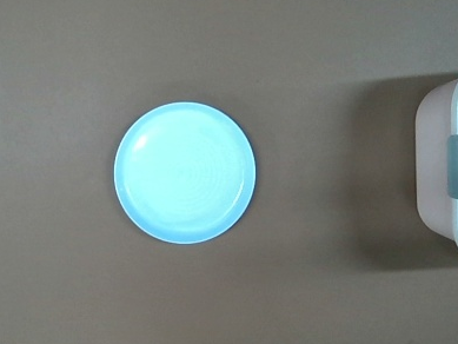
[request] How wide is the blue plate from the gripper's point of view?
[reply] 18.5 cm
